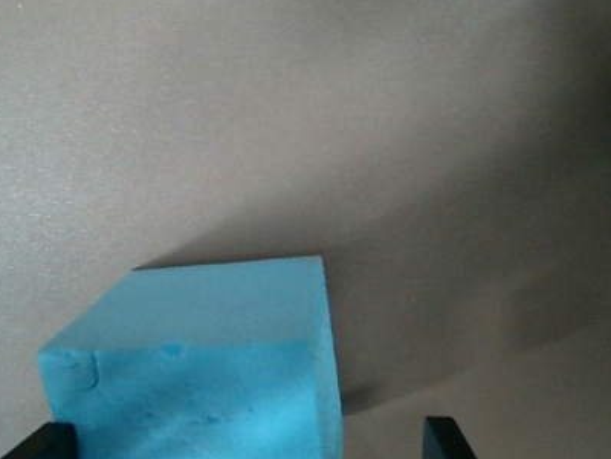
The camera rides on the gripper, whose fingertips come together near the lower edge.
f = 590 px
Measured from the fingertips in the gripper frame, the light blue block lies 0.4 inches left, 1.3 inches up and 1.4 inches back.
